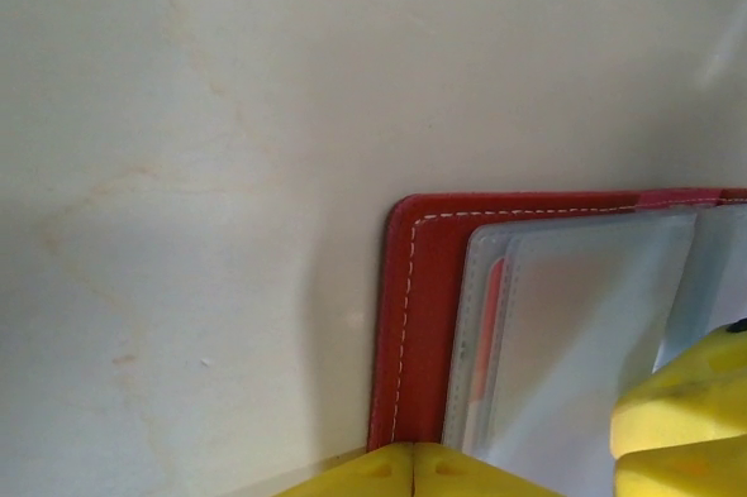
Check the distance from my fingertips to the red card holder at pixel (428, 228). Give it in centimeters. 4.6 cm
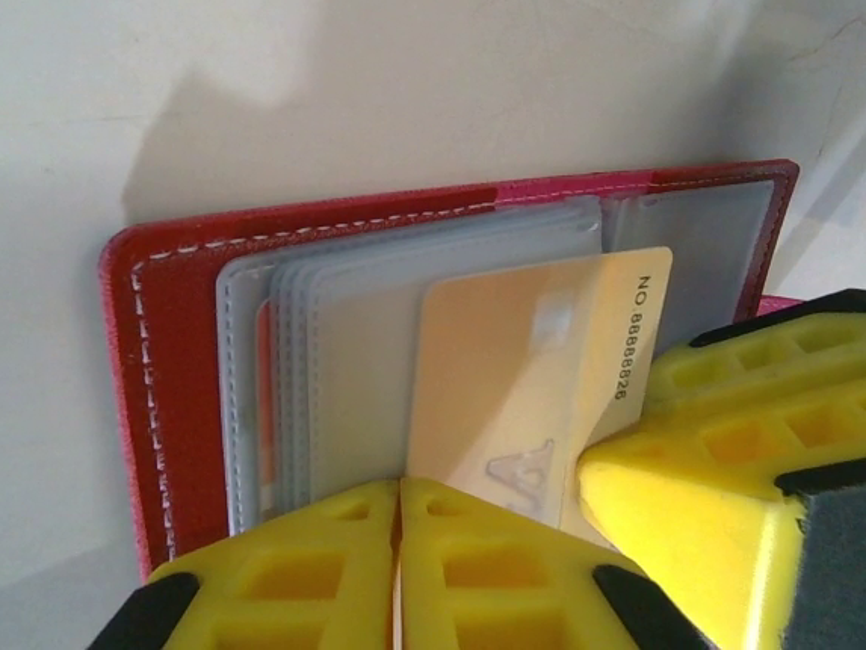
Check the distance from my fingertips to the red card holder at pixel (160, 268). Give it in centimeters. 5.4 cm
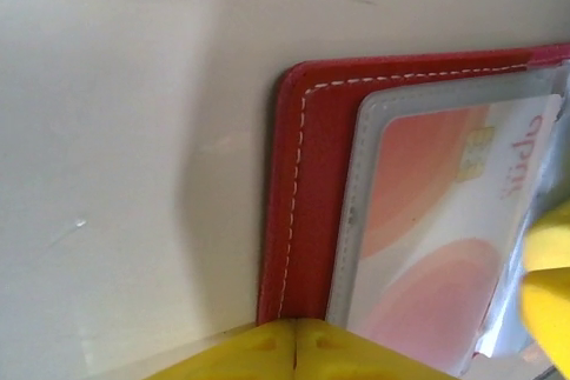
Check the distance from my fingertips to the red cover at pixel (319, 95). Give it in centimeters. 5.2 cm
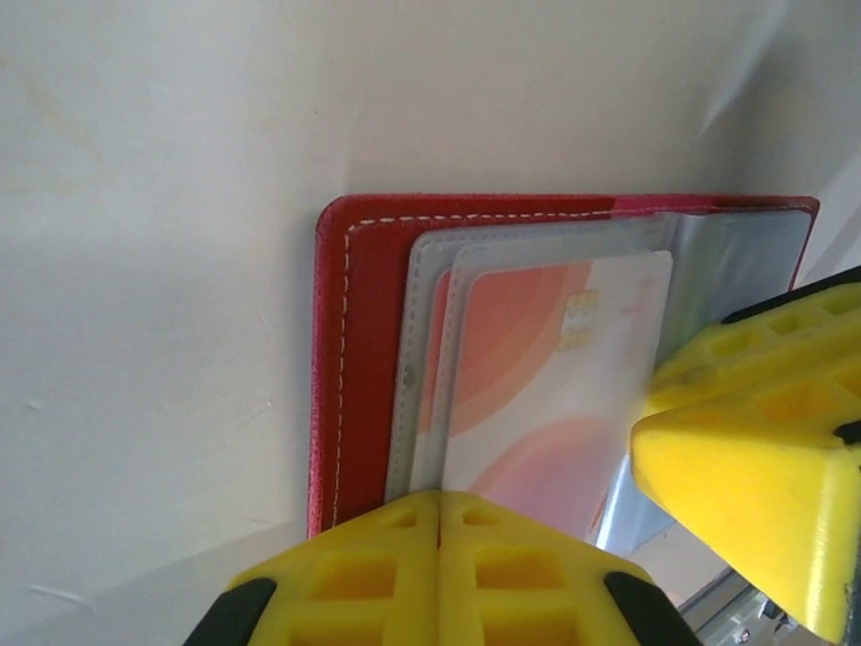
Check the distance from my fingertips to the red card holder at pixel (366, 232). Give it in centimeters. 5.3 cm
